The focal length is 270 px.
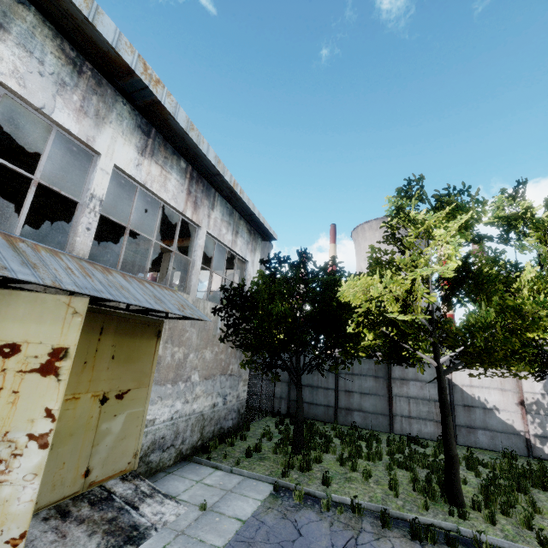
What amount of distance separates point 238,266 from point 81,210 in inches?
368

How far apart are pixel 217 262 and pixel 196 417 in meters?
8.44

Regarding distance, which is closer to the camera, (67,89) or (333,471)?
(67,89)

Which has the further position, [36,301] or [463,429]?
[463,429]

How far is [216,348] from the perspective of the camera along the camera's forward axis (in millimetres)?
11062

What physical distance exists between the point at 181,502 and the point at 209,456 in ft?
9.79

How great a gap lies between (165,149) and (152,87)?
5.69ft

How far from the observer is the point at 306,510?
6609mm

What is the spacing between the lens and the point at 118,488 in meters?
6.49

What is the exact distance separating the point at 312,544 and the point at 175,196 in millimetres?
9690

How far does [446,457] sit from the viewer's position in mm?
8109

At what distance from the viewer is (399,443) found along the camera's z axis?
11633 millimetres

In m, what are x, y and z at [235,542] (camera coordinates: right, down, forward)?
(-0.76, 5.39, 5.50)

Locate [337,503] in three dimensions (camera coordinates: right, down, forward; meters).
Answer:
(1.69, 6.08, 7.25)

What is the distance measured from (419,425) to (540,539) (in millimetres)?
8428

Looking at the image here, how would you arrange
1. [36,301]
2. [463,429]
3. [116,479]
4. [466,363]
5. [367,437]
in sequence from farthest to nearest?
1. [463,429]
2. [367,437]
3. [466,363]
4. [116,479]
5. [36,301]

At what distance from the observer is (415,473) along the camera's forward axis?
9.61 metres

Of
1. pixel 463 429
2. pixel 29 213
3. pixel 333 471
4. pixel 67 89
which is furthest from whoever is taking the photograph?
pixel 29 213

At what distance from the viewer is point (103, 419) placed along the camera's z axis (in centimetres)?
652

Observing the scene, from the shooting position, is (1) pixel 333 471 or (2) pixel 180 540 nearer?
(2) pixel 180 540

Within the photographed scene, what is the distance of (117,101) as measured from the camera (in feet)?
23.4

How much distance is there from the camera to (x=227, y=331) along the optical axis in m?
9.23

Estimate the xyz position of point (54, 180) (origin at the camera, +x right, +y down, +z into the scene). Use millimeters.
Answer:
(-9500, -4055, 11852)
